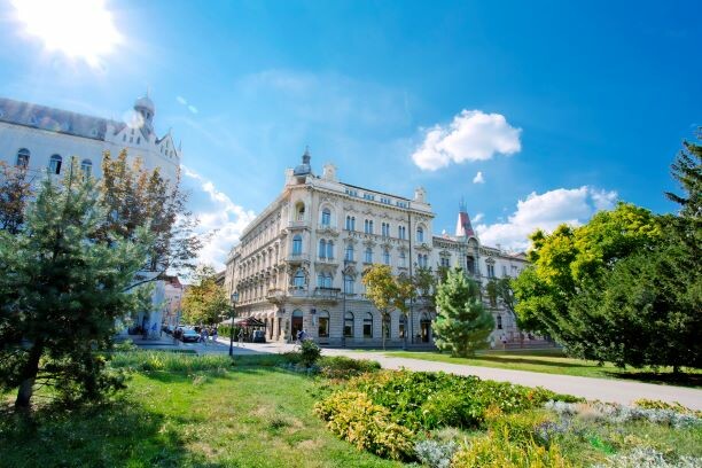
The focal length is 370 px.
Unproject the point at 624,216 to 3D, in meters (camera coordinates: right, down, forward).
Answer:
(20.39, -1.33, 27.56)

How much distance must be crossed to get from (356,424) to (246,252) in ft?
200

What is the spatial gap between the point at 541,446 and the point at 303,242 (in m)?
39.3

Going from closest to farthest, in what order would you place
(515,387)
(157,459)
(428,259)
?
(157,459) < (515,387) < (428,259)

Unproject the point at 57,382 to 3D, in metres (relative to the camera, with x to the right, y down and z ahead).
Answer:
(-6.11, 3.09, 7.70)

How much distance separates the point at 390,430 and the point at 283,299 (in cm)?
3744

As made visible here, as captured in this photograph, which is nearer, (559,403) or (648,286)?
(559,403)

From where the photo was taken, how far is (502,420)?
681cm

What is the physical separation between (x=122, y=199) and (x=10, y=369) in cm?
1669

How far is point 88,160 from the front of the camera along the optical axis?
125 feet

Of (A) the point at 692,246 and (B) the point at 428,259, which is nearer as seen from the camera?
(A) the point at 692,246

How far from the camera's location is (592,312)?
720 inches

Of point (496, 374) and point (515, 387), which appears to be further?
point (496, 374)

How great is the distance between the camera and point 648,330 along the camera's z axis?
16.1 metres

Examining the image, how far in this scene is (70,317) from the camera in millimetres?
6910

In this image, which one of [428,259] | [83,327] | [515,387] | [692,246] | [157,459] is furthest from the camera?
[428,259]

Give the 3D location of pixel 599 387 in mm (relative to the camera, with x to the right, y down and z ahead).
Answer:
(9313, 5743, 13867)

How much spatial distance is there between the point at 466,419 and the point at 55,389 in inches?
337

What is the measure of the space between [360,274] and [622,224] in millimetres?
27399

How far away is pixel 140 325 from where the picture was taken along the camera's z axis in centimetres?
3819

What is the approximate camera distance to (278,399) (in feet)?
32.4

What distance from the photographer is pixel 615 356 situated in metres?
17.4

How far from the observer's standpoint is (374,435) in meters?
6.33
